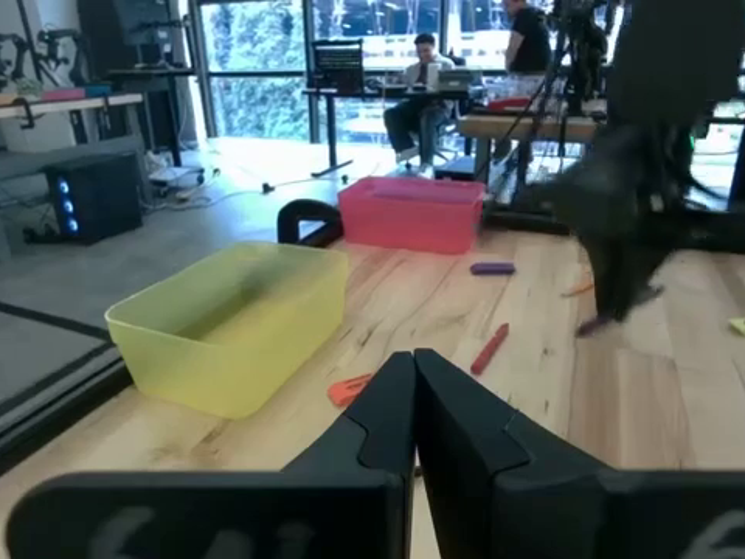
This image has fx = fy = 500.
Operator: Would the test x < width / 2 evaluate to true for the yellow bin at (x=222, y=328)?
Robot: Yes
Operator: Scanning the photo from its right edge to its left, does the centre come before or after the red crayon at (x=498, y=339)?
Robot: After
